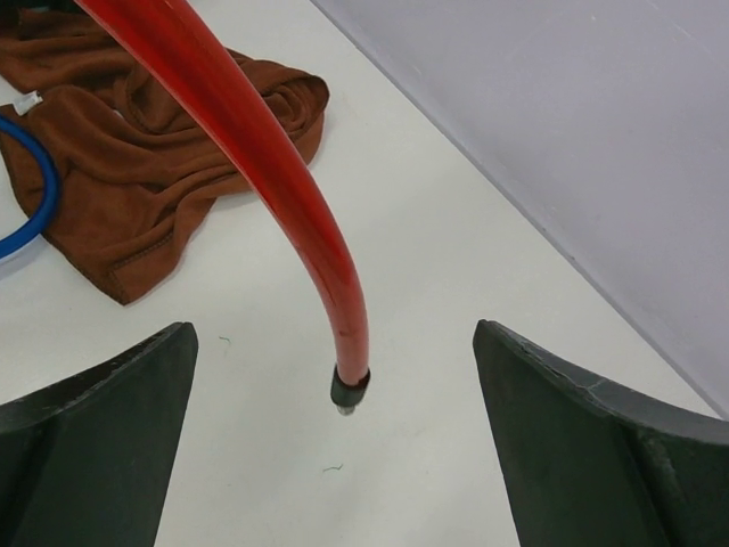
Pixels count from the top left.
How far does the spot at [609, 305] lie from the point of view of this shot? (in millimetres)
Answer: Estimated at 606 millimetres.
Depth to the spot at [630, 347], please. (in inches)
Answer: Roughly 23.0 inches from the viewpoint.
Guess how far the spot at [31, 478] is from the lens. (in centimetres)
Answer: Around 6.7 centimetres.
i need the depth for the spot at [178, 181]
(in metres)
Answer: Somewhere near 0.428 metres.
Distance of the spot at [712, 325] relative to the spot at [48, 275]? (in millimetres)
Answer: Straight line: 678 millimetres.
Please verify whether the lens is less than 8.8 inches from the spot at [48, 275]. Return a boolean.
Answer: false
